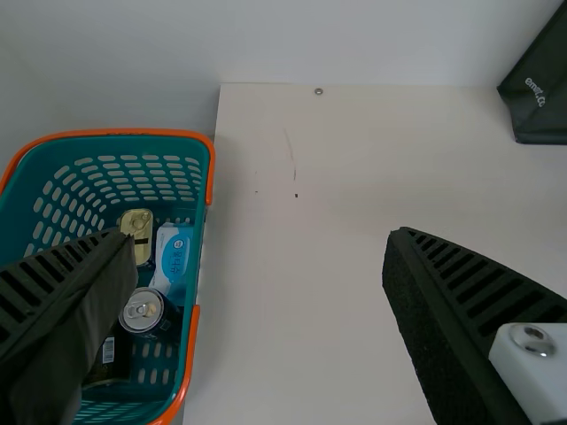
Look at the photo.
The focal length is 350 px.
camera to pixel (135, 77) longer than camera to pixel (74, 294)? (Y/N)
Y
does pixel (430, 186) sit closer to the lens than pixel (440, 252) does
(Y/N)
N
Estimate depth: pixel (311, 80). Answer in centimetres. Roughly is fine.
59
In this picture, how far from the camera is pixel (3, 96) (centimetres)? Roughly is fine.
55
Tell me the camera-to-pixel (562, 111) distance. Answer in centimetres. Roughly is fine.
48
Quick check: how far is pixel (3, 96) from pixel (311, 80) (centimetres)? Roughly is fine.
50
